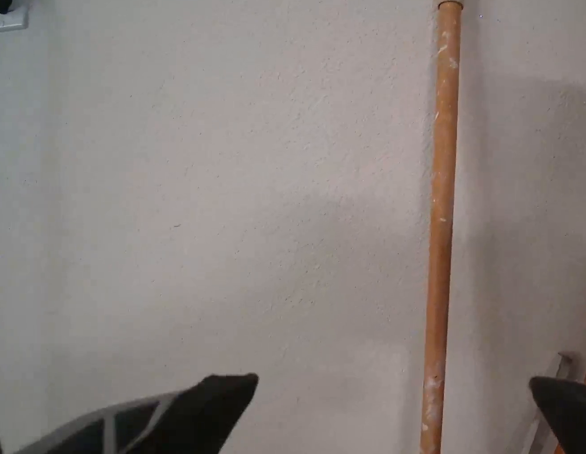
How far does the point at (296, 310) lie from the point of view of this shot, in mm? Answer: about 564 mm
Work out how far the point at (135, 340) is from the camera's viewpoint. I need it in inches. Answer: about 23.7 in
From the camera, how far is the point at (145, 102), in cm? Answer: about 54.2 cm
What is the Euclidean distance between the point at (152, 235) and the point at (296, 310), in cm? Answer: about 20.1 cm
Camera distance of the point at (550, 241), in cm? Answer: about 50.1 cm
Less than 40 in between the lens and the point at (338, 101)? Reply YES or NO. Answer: YES
